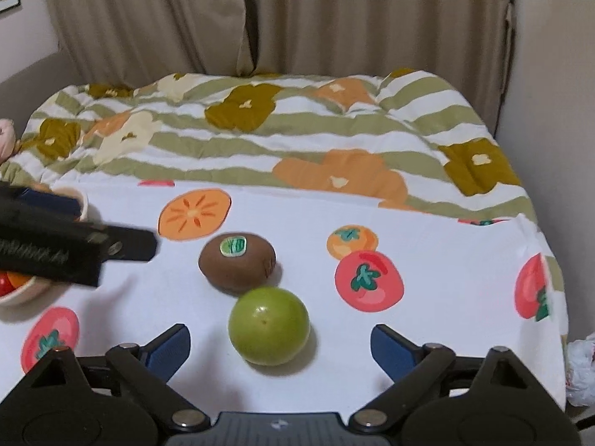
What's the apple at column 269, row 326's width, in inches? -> My estimate is 2.1 inches.
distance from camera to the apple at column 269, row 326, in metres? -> Maybe 0.184 metres.
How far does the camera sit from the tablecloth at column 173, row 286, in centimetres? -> 26.8 centimetres, roughly.
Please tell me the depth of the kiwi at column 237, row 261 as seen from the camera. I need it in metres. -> It's about 0.235 metres away.
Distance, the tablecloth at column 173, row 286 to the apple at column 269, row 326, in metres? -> It comes to 0.123 metres.
